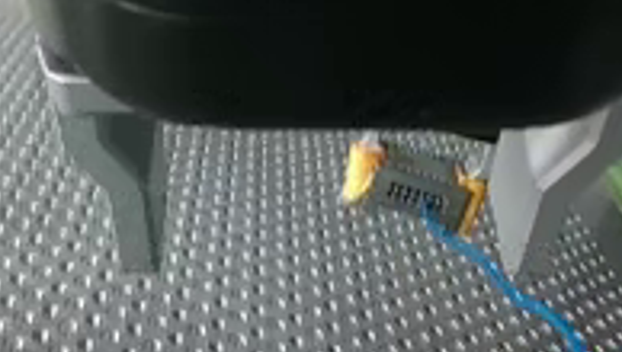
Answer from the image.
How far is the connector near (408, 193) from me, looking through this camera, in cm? 45.6 centimetres
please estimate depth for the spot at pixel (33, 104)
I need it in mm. 641 millimetres
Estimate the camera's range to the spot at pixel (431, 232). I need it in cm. 64.0 centimetres
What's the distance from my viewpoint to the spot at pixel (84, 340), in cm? 43.7 centimetres
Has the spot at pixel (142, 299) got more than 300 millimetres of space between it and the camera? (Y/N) Y
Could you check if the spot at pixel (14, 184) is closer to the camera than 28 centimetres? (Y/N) N
